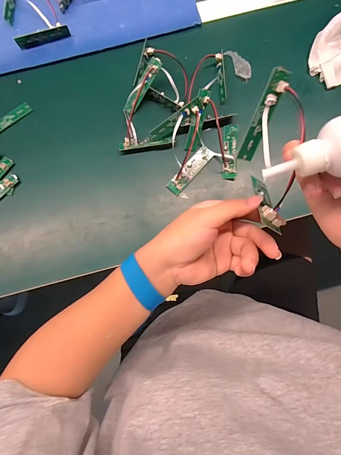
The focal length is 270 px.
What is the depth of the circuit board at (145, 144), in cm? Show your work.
Edge pixels: (119, 145), (171, 145)
Actual size ~ 7.8 cm
Size in pixels = 171 - 119 = 52 px
Distance from the camera = focal length * actual size / size in pixels = 270 * 7.8 / 52 = 40.5 cm
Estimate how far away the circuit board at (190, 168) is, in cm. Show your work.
Edge pixels: (209, 149), (171, 192)
Actual size ~ 8.4 cm
Size in pixels = sqrt((209 - 171)**2 + (192 - 149)**2) = 57 px
Distance from the camera = focal length * actual size / size in pixels = 270 * 8.4 / 57 = 39.8 cm
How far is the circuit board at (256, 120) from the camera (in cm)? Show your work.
Edge pixels: (283, 67), (244, 160)
Actual size ~ 9.5 cm
Size in pixels = sqrt((283 - 244)**2 + (160 - 67)**2) = 101 px
Distance from the camera = focal length * actual size / size in pixels = 270 * 9.5 / 101 = 25.4 cm
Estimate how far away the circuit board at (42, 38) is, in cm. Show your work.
Edge pixels: (17, 44), (69, 30)
Actual size ~ 8.5 cm
Size in pixels = sqrt((69 - 17)**2 + (44 - 30)**2) = 54 px
Distance from the camera = focal length * actual size / size in pixels = 270 * 8.5 / 54 = 42.5 cm
